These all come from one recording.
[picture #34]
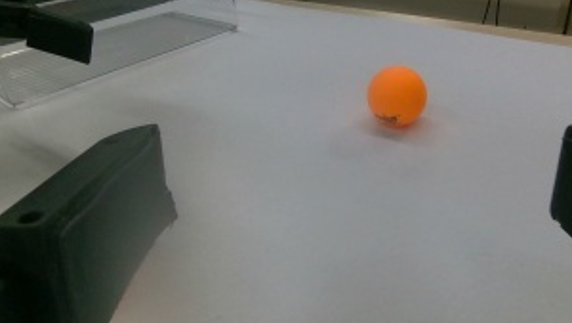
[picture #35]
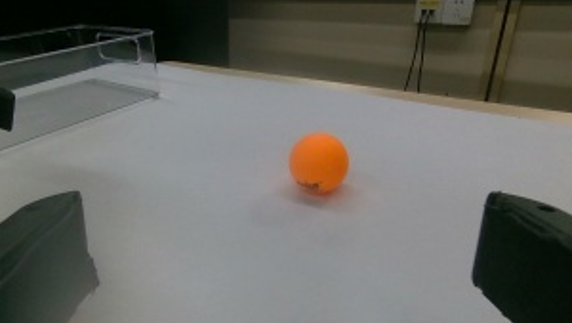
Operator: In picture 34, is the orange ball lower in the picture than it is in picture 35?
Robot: No.
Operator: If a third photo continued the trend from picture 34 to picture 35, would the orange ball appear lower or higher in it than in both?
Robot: Lower.
